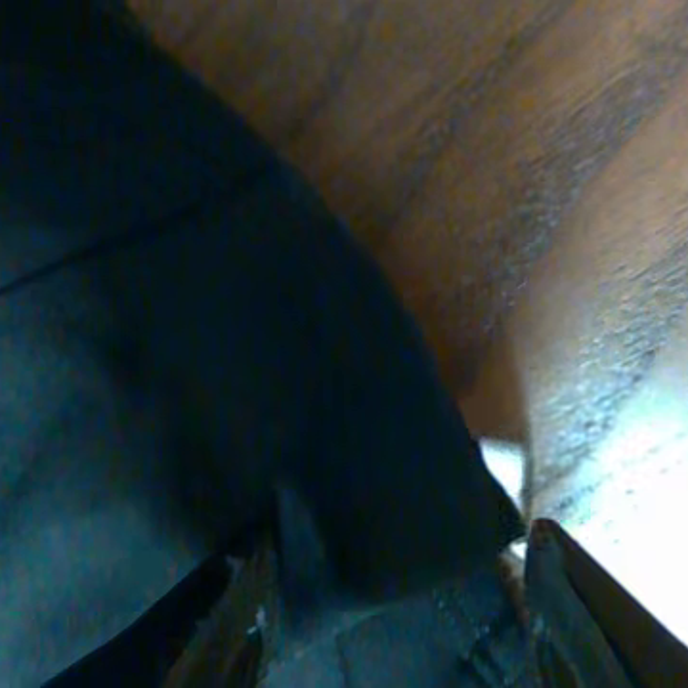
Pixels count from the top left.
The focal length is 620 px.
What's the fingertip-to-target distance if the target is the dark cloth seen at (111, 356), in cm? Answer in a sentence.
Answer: The fingertips are 5.4 cm from the dark cloth seen at (111, 356).
